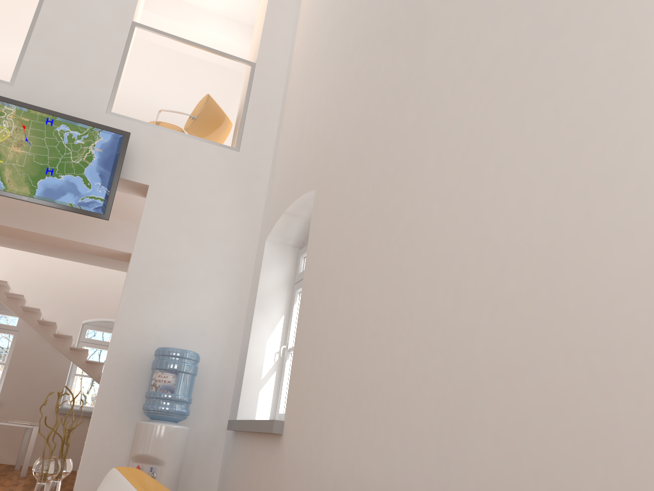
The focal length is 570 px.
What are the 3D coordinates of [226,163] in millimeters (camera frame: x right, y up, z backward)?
(-1010, 818, -5689)

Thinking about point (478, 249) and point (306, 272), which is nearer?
point (478, 249)

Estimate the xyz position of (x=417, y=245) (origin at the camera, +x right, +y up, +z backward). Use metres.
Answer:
(0.39, 0.00, -2.45)

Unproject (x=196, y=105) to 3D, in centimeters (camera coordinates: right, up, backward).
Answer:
(-133, 142, -577)

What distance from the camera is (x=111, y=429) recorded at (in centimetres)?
465

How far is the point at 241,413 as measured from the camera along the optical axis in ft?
15.7

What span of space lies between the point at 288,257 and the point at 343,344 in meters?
2.44

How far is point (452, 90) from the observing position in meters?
2.48

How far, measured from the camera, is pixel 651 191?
54.5 inches

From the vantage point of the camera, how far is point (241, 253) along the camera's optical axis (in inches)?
216

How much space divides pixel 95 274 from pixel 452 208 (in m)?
10.1

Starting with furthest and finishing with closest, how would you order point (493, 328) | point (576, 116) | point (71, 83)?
point (71, 83)
point (493, 328)
point (576, 116)

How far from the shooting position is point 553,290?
162 centimetres

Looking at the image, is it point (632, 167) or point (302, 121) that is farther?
point (302, 121)

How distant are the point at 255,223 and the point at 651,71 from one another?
4.45 metres

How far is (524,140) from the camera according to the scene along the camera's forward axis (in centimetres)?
191

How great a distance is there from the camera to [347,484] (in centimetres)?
255

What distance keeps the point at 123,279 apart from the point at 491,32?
1017 cm

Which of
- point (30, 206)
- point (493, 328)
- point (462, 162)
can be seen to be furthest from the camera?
point (30, 206)

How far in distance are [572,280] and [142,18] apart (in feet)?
28.0

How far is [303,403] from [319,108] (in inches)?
93.9

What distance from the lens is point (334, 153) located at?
3.89 m

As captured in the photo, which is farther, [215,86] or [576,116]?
[215,86]
